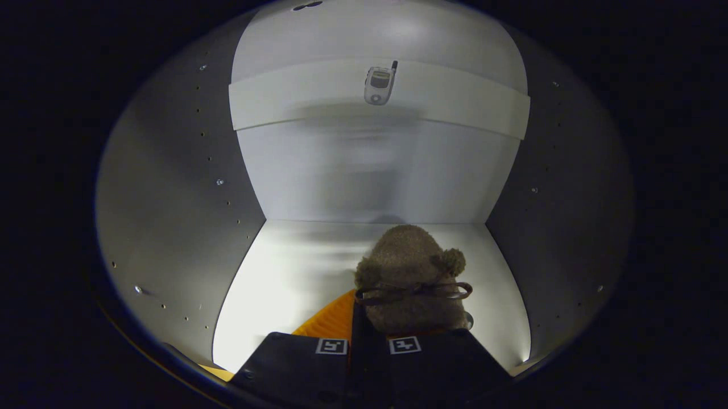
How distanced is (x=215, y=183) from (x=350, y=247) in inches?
7.19

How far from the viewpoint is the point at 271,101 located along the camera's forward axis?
0.470ft

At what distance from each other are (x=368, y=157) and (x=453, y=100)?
0.119 metres

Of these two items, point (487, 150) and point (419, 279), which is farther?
point (487, 150)

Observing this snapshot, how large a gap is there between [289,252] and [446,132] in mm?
245

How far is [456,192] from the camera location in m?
0.225

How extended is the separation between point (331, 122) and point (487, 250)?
0.269m

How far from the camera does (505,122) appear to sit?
0.486 ft

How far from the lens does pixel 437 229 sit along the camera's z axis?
258mm

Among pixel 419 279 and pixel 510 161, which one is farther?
pixel 510 161

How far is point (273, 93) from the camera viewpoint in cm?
13.6

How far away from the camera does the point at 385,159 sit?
197mm

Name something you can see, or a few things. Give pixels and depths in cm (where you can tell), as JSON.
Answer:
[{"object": "small flip phone", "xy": [380, 83], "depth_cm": 13.7}, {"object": "open shoe cabinet", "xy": [182, 199]}, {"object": "white back wall", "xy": [369, 170], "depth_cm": 20.6}, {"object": "fuzzy brown shoe", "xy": [409, 267]}]

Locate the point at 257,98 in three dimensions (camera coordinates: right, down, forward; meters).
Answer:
(-0.119, -0.141, 0.137)

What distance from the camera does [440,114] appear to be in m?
0.156

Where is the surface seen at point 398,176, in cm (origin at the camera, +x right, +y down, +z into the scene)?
(3.5, -4.8, 21.1)

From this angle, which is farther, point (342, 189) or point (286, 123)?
point (342, 189)

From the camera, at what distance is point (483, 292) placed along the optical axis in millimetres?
166
